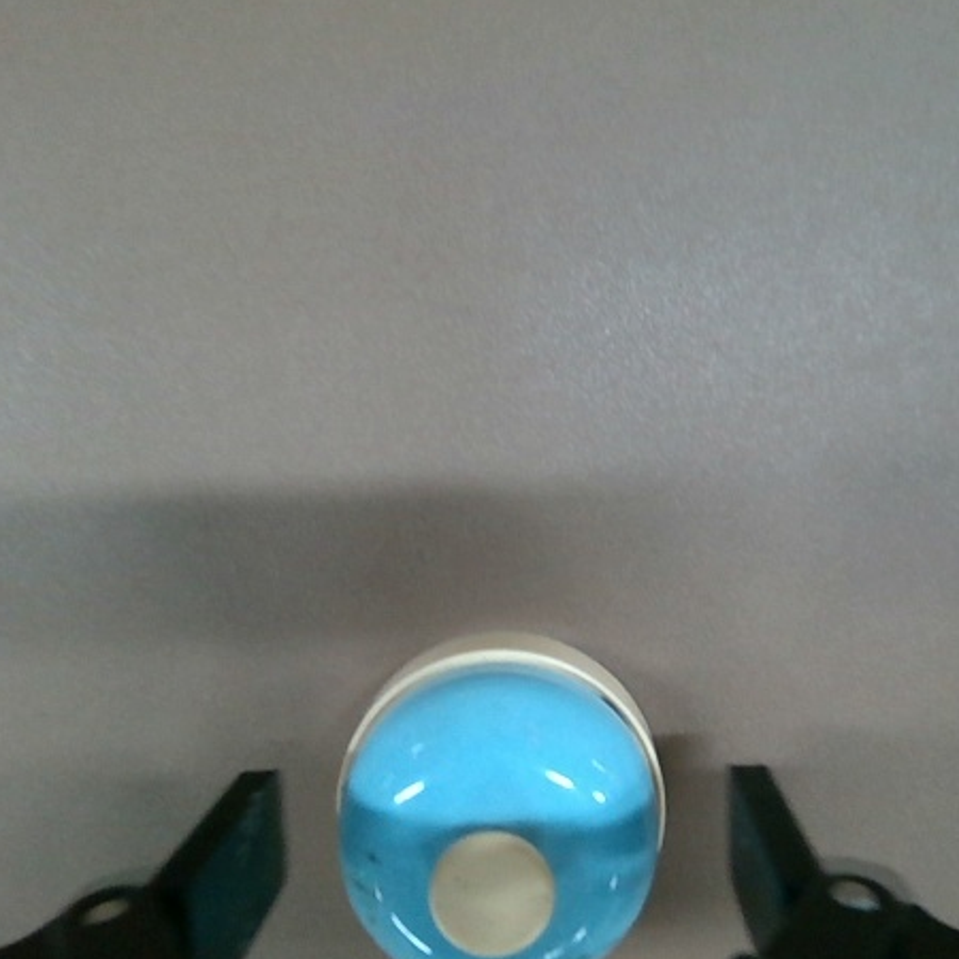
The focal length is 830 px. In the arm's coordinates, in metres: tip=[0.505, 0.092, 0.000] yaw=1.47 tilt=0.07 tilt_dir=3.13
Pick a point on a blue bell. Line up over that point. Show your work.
Blue bell: pixel (499, 827)
Where the gripper would land: (504, 789)
Offset right in the image ≈ 0.002 m
Offset up in the image ≈ 0.007 m (as if seen from straight overhead; perspective puts the point's pixel below the landing spot)
Image right, in the arm's axes = (cos(yaw), sin(yaw)) = (cos(1.47), sin(1.47)) = (0.101, 0.995)
Image up, in the arm's axes = (-sin(yaw), cos(yaw)) = (-0.995, 0.101)
Move = offset right × image right + offset up × image up = 0.002 × (0.101, 0.995) + 0.007 × (-0.995, 0.101) = (-0.007, 0.003) m
Goal = tip + move = (0.505, 0.092) + (-0.007, 0.003) = (0.498, 0.095) m
Distance to move = √((-0.007)² + 0.003²) = 0.008 m
Lined up before moving (within 0.02 m)? 0.008 < 0.02, so yes
